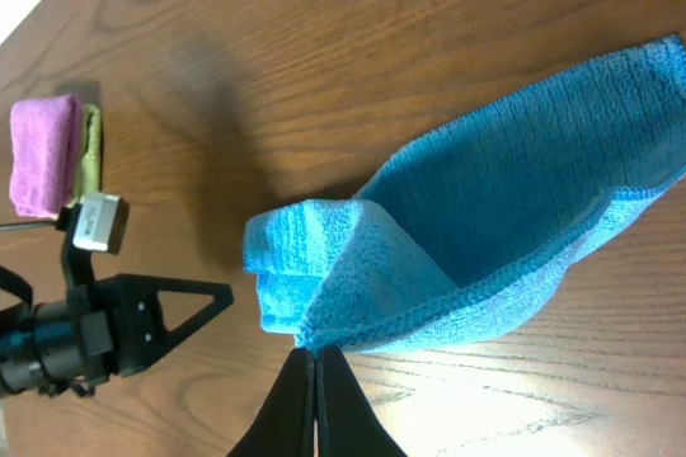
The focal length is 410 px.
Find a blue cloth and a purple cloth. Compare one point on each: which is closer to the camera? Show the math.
Blue cloth: pixel (540, 202), depth ≈ 23.1 cm
Purple cloth: pixel (47, 118), depth ≈ 48.7 cm
Comparison: 23.1 < 48.7
Closer: blue cloth
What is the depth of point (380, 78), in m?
0.30
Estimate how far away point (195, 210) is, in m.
0.43
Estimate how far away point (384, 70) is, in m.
0.29
